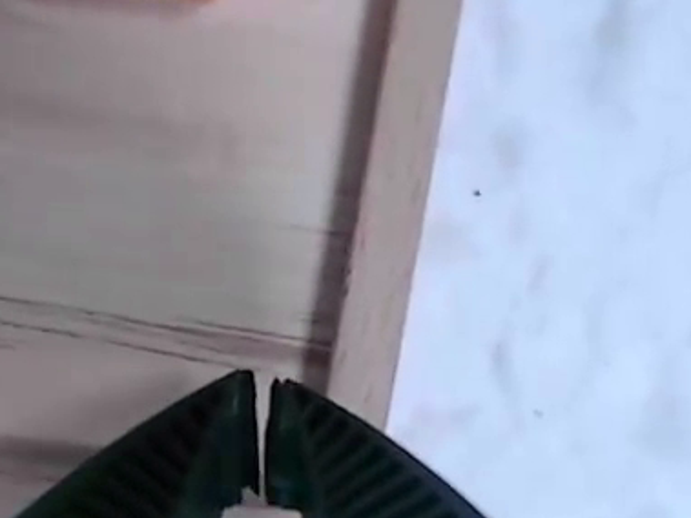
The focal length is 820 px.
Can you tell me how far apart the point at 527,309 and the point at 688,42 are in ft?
0.16

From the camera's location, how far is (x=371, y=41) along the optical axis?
129 mm

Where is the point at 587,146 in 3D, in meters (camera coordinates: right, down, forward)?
(0.039, -0.018, 0.135)

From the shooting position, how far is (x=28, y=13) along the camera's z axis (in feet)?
0.41

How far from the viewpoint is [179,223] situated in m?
0.13

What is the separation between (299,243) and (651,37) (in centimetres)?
6.4

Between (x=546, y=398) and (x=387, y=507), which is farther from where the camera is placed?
(x=546, y=398)

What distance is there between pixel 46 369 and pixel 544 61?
0.09m

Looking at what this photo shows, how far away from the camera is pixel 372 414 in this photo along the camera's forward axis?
0.444 ft

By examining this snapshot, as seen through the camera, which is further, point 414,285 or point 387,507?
point 414,285

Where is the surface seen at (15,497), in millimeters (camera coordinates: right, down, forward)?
(-55, 40, 134)

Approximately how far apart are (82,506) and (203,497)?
0.02 m

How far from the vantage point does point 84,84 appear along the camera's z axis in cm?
12.7

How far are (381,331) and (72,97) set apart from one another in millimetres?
61

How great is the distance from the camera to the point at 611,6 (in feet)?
0.43

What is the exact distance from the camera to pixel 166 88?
12.8cm

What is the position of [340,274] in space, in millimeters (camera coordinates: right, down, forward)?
(-1, 3, 134)

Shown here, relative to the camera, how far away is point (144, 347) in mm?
133

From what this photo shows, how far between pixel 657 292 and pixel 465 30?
0.05 metres

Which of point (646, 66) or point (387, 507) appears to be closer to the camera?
point (387, 507)

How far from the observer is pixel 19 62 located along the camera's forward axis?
12.6 cm
